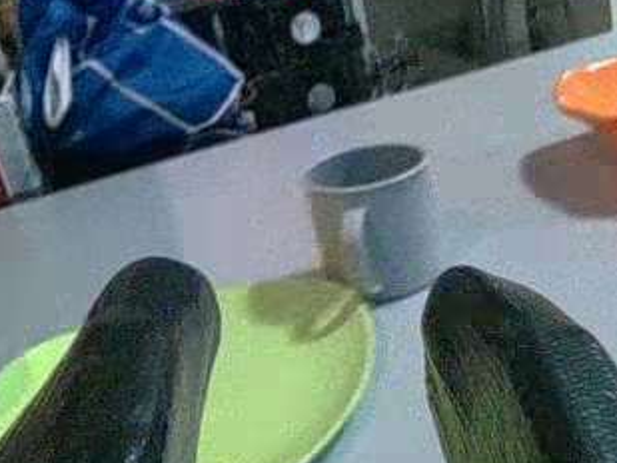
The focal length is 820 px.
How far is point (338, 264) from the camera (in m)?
0.497
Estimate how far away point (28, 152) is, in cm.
96.6
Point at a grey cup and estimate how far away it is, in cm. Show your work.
Position in the image: (374, 204)
Endpoints: (317, 237), (436, 209)
Span in pixels = √((436 - 317)² + (237 - 209)²) = 122 px
True span ≈ 7.3 cm
Depth = focal length × true span / span in pixels = 820 × 7.3 / 122 = 49.1 cm
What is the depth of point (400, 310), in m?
0.483
